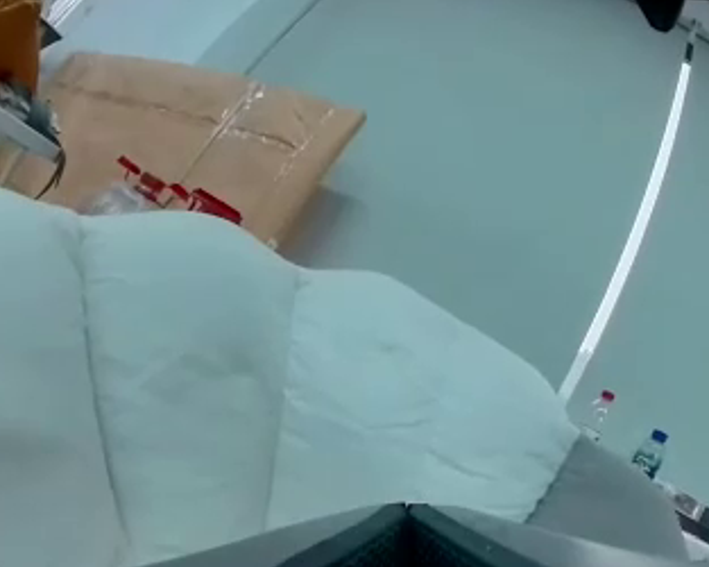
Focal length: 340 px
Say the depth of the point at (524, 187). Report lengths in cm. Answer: That's 111.7 cm.
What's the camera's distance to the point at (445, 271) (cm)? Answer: It's 110.5 cm away.
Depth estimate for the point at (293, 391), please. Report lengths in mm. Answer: 359 mm.
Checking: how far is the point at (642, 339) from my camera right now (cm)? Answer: About 88.7 cm.
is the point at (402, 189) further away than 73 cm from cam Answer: Yes
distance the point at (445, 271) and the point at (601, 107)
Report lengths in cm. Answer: Looks like 97.7 cm.
